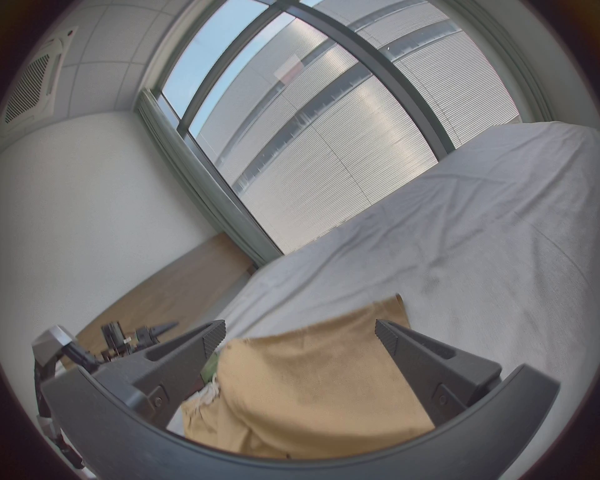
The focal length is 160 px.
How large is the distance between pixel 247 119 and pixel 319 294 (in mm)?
1247

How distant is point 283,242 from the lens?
53.38 inches

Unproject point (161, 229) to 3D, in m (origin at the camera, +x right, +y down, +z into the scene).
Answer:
(-1.030, -0.087, 0.981)

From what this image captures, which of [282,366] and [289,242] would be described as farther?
[289,242]

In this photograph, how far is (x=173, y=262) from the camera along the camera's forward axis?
0.919m

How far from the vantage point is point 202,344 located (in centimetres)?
6.5

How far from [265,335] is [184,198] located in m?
1.425

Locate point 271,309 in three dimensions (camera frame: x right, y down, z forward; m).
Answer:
(-0.098, 0.243, 0.544)

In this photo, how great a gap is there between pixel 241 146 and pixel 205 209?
0.620 metres

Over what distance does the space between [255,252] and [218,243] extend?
317mm

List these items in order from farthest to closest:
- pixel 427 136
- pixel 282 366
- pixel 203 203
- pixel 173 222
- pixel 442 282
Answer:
pixel 203 203, pixel 173 222, pixel 427 136, pixel 282 366, pixel 442 282

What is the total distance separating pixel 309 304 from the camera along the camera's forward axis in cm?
42.1

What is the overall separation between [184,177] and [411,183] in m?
1.696

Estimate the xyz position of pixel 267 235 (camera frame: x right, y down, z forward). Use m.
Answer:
(-0.274, -0.046, 1.371)

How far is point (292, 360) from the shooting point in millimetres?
266

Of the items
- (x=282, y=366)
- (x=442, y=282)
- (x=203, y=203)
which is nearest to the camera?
(x=442, y=282)

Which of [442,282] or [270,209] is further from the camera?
[270,209]

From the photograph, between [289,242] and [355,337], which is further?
[289,242]

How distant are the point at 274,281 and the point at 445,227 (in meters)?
0.734

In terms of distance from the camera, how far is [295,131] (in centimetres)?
93.3

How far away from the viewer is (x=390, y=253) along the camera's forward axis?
365mm

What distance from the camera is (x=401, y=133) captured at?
757 mm

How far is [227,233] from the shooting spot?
4.337 feet
